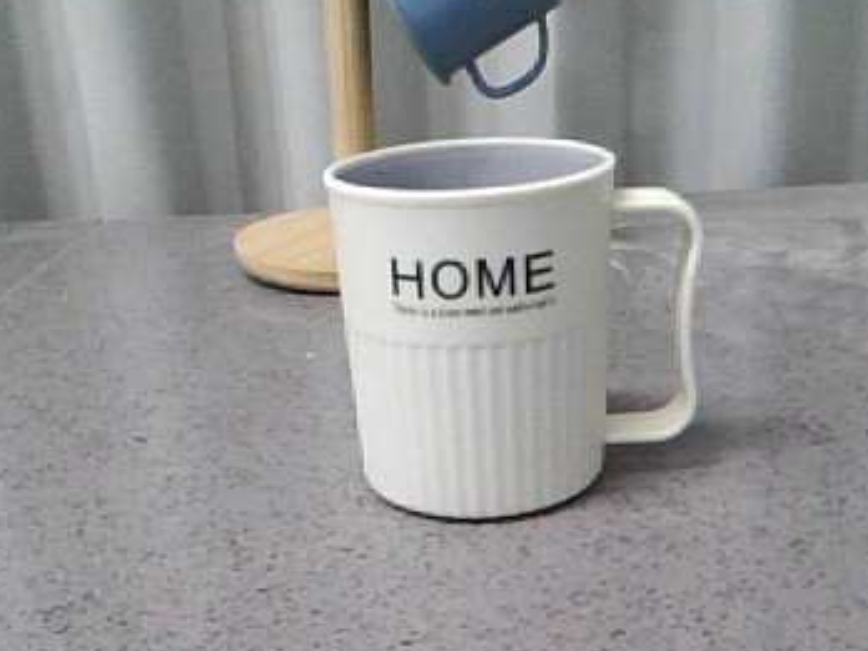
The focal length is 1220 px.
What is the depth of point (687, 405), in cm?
37.6
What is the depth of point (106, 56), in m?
0.731
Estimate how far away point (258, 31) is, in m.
0.722
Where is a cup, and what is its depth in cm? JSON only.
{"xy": [480, 332], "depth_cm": 33.2}
